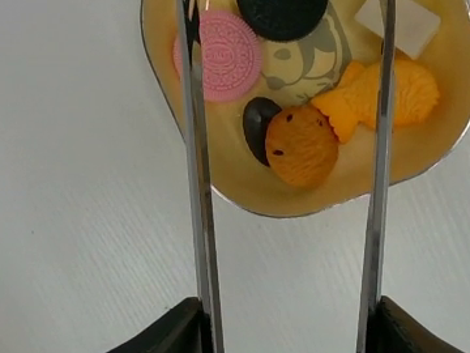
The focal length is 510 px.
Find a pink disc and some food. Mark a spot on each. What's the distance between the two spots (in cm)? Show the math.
Pink disc: at (231, 54), depth ≈ 25.5 cm
Food: at (300, 144), depth ≈ 25.6 cm
Offset in the image plane ≈ 5.7 cm
Depth offset = 25.6 − 25.5 = 0.1 cm
Total distance = √(offset in the image plane² + depth offset²) = √(5.7² + 0.1²) = 5.7 cm
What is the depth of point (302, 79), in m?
0.268
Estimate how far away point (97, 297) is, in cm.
31.4
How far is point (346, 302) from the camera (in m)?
0.301
